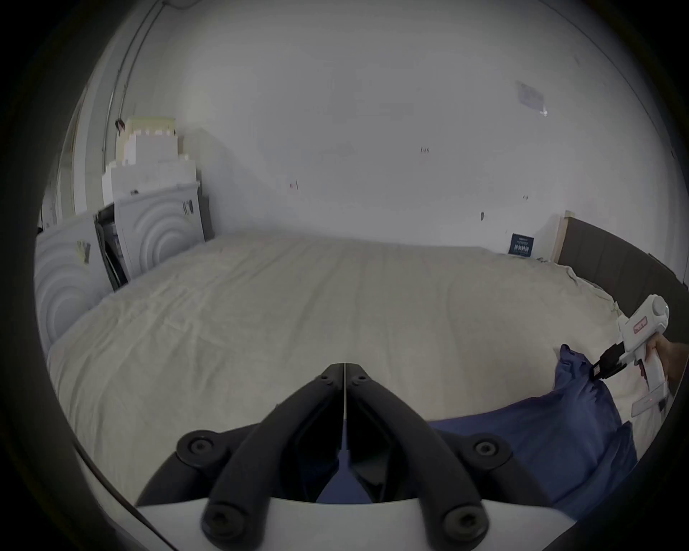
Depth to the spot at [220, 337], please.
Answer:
about 33.0 cm
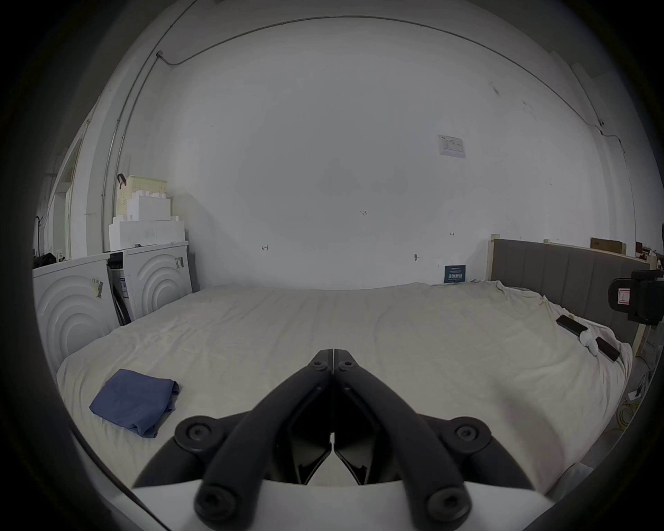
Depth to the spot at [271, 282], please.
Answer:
about 127.1 cm
